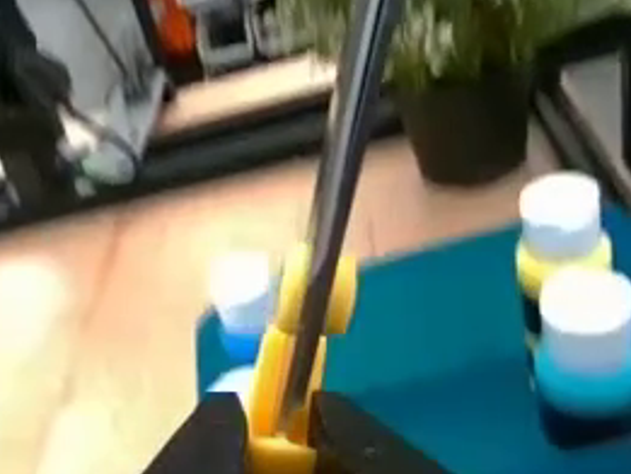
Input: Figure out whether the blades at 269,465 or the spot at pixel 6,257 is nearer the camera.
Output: The blades at 269,465.
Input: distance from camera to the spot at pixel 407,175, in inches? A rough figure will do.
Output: 21in.
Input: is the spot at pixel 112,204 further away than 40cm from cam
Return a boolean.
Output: True
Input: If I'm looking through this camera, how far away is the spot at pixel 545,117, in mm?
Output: 506mm.
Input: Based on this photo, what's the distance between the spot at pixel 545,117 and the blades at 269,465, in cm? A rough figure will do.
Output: 45cm.
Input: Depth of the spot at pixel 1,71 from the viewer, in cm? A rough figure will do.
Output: 54cm.
